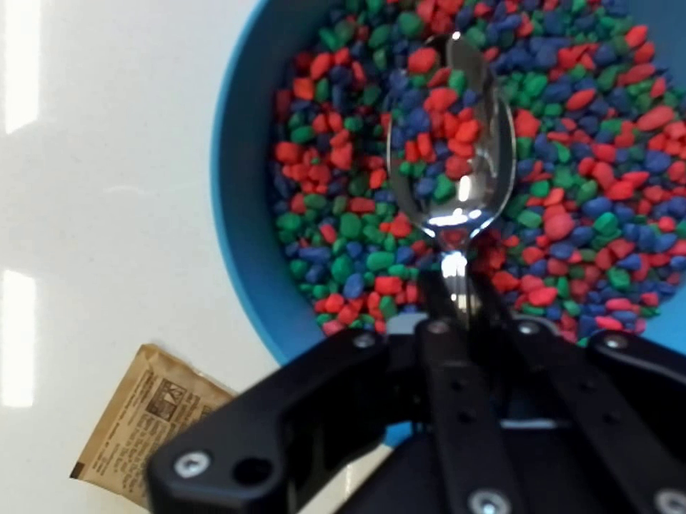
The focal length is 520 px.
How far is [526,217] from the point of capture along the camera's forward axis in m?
0.178

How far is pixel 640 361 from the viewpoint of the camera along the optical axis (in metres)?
0.111

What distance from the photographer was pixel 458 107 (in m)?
0.170

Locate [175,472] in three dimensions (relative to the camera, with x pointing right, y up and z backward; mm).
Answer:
(-26, -34, -82)

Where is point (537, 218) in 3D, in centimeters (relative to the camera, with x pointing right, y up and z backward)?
(6.7, 1.3, -17.8)

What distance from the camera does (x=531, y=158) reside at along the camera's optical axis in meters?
0.177

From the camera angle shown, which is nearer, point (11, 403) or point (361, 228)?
point (361, 228)

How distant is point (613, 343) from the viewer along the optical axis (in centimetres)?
11.8

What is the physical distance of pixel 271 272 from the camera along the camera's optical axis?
0.533 feet

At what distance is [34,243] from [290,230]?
112 millimetres

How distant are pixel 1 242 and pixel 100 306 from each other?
1.77 inches

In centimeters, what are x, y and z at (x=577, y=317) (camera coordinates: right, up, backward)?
(8.1, -2.1, -18.0)

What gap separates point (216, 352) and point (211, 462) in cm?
13.3

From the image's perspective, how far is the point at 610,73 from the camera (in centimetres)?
17.3

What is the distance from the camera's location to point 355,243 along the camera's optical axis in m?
0.174

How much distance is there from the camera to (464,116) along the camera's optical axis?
169 millimetres

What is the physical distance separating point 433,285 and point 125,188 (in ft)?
0.423

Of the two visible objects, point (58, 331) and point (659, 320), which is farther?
point (58, 331)

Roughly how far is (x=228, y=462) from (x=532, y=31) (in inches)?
6.34

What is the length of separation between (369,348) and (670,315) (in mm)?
118

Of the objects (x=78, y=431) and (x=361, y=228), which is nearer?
(x=361, y=228)
